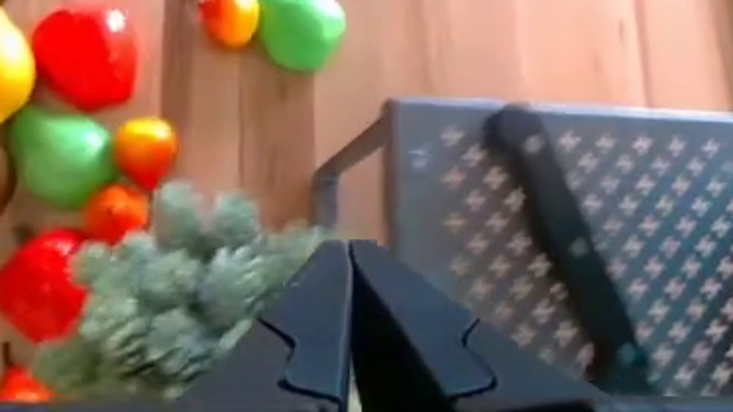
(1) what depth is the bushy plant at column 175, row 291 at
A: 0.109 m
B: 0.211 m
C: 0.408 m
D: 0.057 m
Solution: B
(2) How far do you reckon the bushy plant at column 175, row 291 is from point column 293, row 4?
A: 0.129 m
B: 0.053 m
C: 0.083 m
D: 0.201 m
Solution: D
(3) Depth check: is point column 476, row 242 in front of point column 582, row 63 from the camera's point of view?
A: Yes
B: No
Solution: A
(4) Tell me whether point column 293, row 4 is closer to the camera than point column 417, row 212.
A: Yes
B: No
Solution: B
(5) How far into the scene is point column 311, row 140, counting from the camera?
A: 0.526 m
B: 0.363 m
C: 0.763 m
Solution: B
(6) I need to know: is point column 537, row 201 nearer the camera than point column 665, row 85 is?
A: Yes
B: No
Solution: A
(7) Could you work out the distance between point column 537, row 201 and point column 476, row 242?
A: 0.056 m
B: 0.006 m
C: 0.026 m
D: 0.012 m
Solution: C
